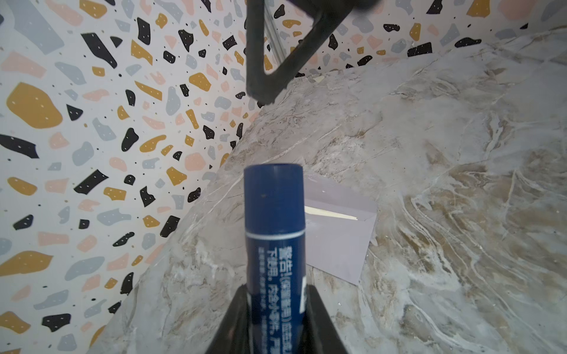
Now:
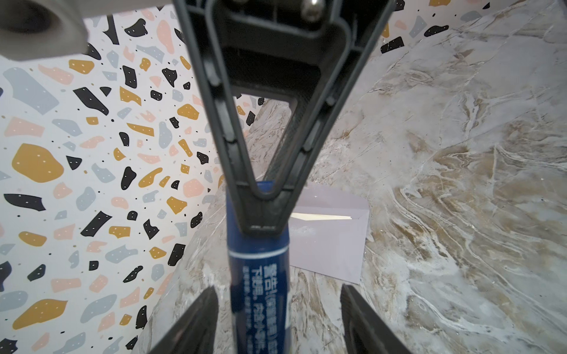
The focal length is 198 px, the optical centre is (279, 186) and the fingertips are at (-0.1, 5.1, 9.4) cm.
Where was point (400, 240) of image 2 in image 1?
[405, 249]
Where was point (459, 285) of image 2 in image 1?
[459, 302]
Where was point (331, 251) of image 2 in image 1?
[332, 249]
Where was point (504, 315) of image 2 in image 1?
[500, 338]
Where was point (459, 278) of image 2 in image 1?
[460, 296]
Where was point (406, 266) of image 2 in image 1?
[408, 275]
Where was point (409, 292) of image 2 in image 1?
[407, 301]
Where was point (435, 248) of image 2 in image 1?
[439, 262]
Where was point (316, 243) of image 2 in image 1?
[318, 238]
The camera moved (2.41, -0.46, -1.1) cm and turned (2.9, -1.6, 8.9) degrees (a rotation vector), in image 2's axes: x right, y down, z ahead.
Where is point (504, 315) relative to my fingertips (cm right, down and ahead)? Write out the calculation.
Match in image 1: (500, 338)
Lens distortion: small
Corrected for the turn = (500, 338) rotated by (-2.9, 1.6, -8.9) degrees = (545, 320)
Parallax in x = 545 − 504 = 41 px
Pixels from centre = 545 − 279 = 266 px
Depth = (focal length × move right − pixels from centre × move ahead) ÷ parallax = (198 × 2.41 − 266 × (-1.1)) ÷ 41 = (477.18 − (-292.6)) ÷ 41 = 769.78 ÷ 41 = 18.8 cm
Right of the camera ≈ 21.5 cm
Down from the camera ≈ 11.4 cm
Offset = (right, down, depth) − fingertips = (21.5, 11.4, 18.8) − (-0.1, 5.1, 9.4) = (21.6, 6.3, 9.4) cm
Between the fingers? no
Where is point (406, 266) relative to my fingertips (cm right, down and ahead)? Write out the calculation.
Match in image 1: (408, 275)
Lens distortion: small, but non-square pixels can throw off triangulation
Depth by eye ≈ 26.1 cm
Right of the camera ≈ 16.8 cm
Down from the camera ≈ 9.8 cm
Offset = (right, down, depth) − fingertips = (16.8, 9.8, 26.1) − (-0.1, 5.1, 9.4) = (16.9, 4.7, 16.7) cm
Between the fingers? no
